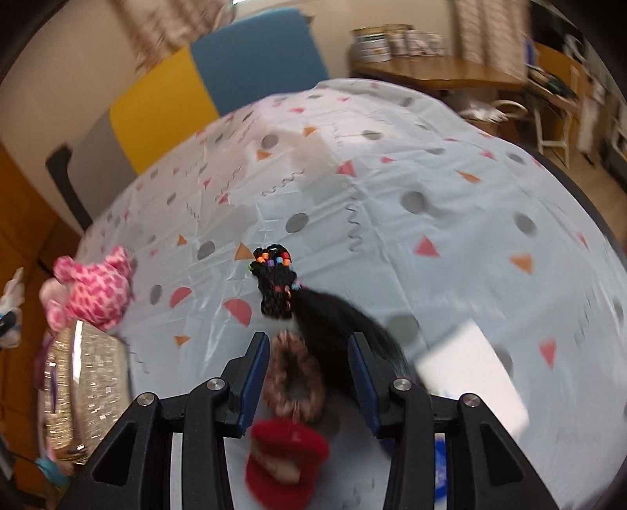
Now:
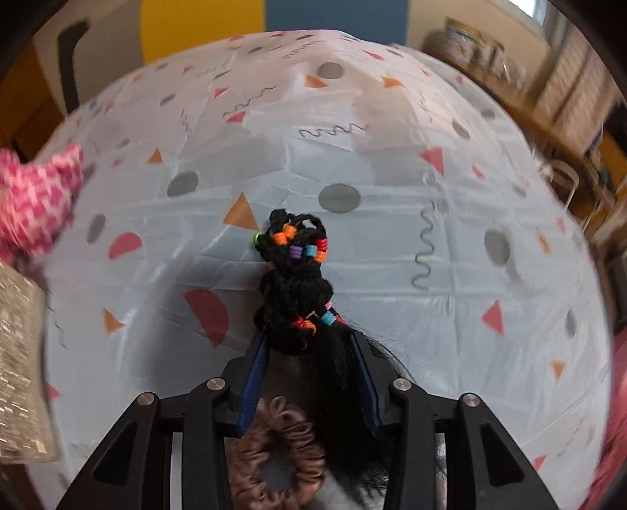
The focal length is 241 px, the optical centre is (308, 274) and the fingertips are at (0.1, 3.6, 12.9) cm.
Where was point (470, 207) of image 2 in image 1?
[381, 186]
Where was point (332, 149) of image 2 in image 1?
[285, 196]
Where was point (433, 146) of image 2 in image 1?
[344, 162]
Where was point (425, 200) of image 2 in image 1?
[347, 198]
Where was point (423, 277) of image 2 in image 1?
[358, 244]
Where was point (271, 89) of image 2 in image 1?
[238, 171]
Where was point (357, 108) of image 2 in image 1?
[294, 160]
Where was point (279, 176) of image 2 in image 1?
[258, 224]
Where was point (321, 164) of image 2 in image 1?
[281, 208]
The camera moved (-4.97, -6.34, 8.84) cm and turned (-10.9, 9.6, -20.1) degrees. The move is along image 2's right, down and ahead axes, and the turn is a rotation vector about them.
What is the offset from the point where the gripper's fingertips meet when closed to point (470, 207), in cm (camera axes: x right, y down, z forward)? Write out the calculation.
Same point in image 1: (381, 186)
Lens distortion: too large to triangulate
Estimated depth ≈ 15.6 cm
Right of the camera ≈ 13.0 cm
Down from the camera ≈ -5.4 cm
Offset = (right, down, depth) - fingertips = (13.0, -5.4, 15.6) - (0.1, 3.6, 12.9) = (12.9, -9.0, 2.7) cm
Between the fingers? no
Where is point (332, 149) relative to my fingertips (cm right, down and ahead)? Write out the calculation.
Same point in image 1: (285, 196)
Lens distortion: large, but it mostly cancels out here
Without the rotation = (285, 196) rotated by (10.9, -9.6, 20.1) degrees = (280, 129)
Shift in x = 280 - 332 = -52 px
Pixels from centre = 280 - 308 = -28 px
Depth = (focal length * move right - pixels from centre * move ahead) / shift = (241 * (-4.97) - (-28) * 8.84) / (-52) = (-1197.77 - (-247.52)) / (-52) = -950.25 / (-52) = 18.3 cm
Right of the camera ≈ 2.0 cm
Down from the camera ≈ -10.5 cm
Offset = (right, down, depth) - fingertips = (2.0, -10.5, 18.3) - (0.1, 3.6, 12.9) = (1.9, -14.1, 5.4) cm
Between the fingers? no
